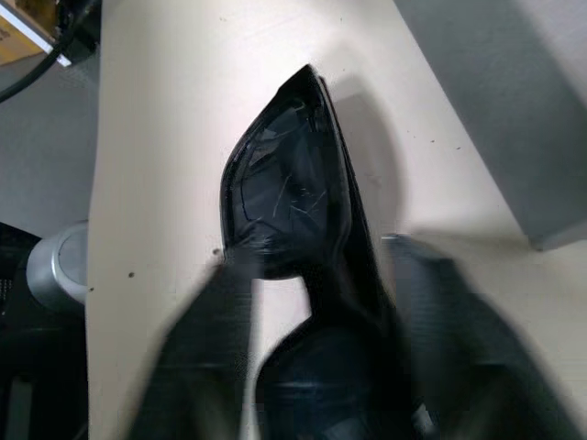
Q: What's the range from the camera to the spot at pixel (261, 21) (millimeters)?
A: 183 millimeters
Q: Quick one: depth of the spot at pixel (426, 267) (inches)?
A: 3.4 inches
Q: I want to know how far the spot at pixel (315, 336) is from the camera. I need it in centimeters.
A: 9.1 centimeters
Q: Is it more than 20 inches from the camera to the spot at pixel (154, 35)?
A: no
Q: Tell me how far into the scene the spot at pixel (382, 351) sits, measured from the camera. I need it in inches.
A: 3.3 inches
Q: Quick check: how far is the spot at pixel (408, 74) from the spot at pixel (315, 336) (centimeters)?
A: 10.5 centimeters
